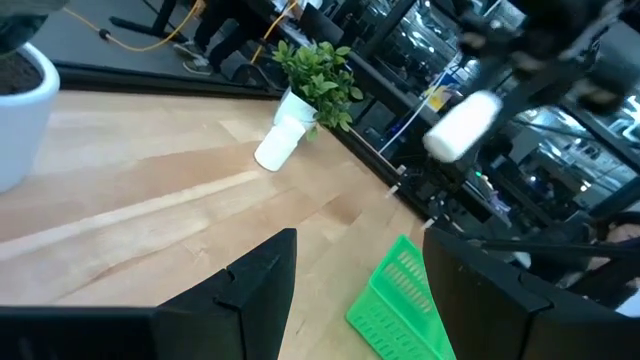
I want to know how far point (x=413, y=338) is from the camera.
The distance between the camera and point (x=413, y=338) comes out to 30.0 cm.
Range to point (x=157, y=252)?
Relative to the camera, point (x=157, y=252) sits at a depth of 25.0 cm.
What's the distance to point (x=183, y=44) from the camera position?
The z-distance from the camera to point (x=183, y=44) is 246.7 cm.
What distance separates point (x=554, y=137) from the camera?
The distance between the lens and point (x=554, y=137) is 265.6 cm.
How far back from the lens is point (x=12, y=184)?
The depth of point (x=12, y=184) is 21.4 cm.
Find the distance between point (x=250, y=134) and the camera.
Seen from the camera, point (x=250, y=134) lies at a depth of 50.1 cm.
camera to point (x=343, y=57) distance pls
Point (x=343, y=57) sits 58.0 cm from the camera.
